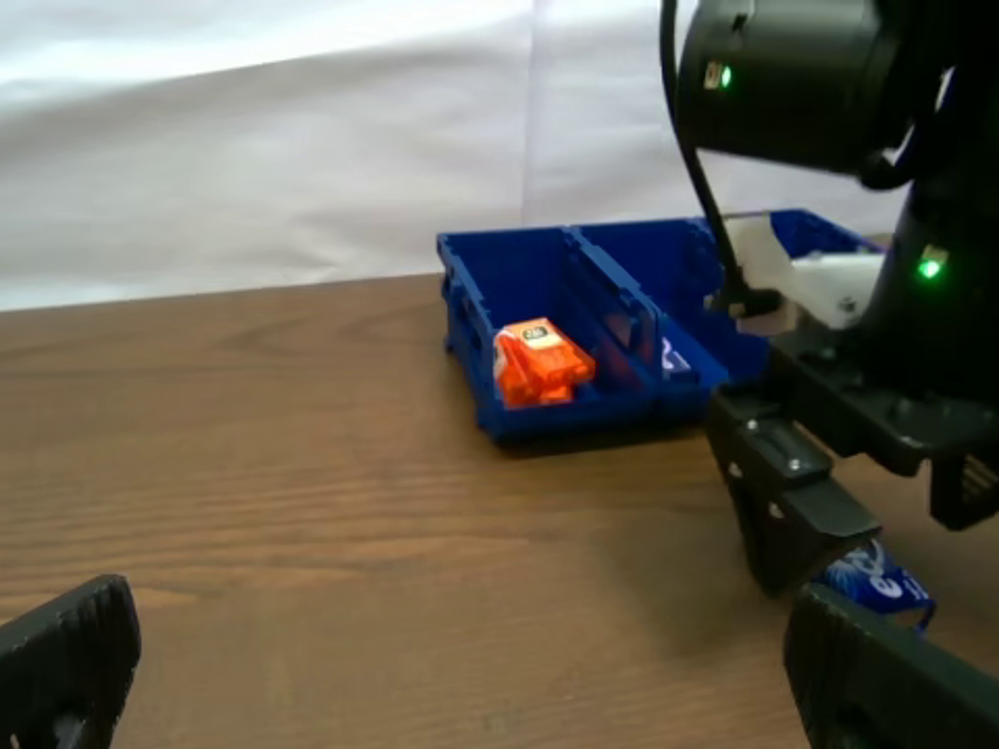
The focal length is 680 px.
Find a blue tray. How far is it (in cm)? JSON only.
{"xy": [617, 279], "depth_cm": 41.0}
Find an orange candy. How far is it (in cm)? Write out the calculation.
Position in the image: (542, 365)
Edge pixels: (495, 365), (588, 357)
Span in pixels = √((588 − 495)² + (365 − 357)²) = 93 px
Actual span ≈ 5.7 cm
Depth = focal length × actual span / span in pixels = 680 × 5.7 / 93 = 41.7 cm
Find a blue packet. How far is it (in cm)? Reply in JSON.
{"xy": [862, 575], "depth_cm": 28.8}
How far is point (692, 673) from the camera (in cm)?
27.7
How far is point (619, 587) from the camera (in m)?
0.316
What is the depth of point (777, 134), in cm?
19.7
